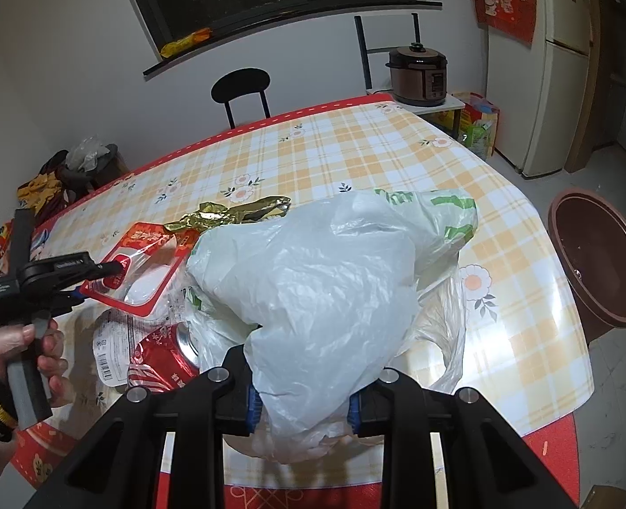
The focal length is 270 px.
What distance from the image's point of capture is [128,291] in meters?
0.292

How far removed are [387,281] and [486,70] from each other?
1990mm

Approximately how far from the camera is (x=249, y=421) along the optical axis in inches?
2.43

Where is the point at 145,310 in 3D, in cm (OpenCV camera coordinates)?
(-16.6, 5.6, 23.1)

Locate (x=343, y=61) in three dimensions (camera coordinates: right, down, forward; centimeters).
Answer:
(17.1, -98.7, 114.8)

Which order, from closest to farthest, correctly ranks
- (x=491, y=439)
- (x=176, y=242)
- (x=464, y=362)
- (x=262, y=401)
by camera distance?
(x=491, y=439) < (x=262, y=401) < (x=464, y=362) < (x=176, y=242)

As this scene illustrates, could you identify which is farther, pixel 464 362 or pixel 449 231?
pixel 464 362

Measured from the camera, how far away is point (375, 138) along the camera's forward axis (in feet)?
1.383

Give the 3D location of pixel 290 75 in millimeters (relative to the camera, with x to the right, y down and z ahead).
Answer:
(-102, -890, 1156)

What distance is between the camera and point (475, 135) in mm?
1206

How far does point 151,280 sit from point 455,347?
1.087ft

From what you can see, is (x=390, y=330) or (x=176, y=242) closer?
(x=390, y=330)

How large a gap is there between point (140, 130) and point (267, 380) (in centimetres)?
152.3

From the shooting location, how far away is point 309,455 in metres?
0.077

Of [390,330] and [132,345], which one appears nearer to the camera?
[390,330]

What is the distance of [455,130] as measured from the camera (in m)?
1.198

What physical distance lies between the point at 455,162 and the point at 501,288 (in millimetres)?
189

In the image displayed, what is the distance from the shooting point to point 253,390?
0.073 metres

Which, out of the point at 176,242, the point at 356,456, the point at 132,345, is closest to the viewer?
the point at 356,456

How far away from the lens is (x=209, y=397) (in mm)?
65

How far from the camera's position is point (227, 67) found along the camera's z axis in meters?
1.035

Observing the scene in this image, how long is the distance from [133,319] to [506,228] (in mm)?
438

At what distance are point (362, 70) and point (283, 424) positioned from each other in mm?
1557
